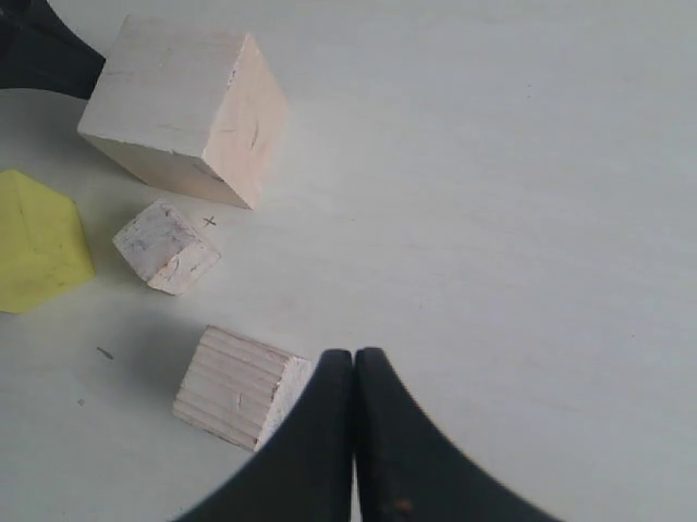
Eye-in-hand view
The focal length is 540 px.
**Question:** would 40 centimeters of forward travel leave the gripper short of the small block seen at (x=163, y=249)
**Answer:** No

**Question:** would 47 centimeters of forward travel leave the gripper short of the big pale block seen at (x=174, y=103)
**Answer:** No

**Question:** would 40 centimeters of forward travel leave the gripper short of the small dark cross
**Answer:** No

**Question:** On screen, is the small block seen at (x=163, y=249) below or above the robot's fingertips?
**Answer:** Above

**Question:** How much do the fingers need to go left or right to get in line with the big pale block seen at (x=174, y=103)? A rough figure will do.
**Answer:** Left 9 centimeters

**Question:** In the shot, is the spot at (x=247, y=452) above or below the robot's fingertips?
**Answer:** Below

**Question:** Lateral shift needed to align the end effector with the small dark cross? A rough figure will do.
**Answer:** Left 9 centimeters

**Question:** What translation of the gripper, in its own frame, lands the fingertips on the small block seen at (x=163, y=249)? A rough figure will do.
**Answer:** Left 11 centimeters; down 4 centimeters; forward 19 centimeters

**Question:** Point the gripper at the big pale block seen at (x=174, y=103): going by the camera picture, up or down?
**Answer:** Up

